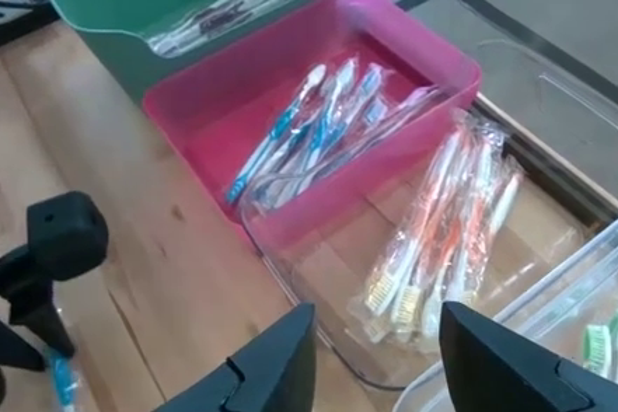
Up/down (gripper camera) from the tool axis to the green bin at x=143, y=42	Up.
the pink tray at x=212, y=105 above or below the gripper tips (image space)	Above.
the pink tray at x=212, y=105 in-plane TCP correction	Left: 14.5 centimetres; up: 2.9 centimetres.
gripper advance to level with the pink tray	38.1 centimetres.
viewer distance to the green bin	38.3 centimetres.
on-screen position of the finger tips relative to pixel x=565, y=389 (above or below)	Above.
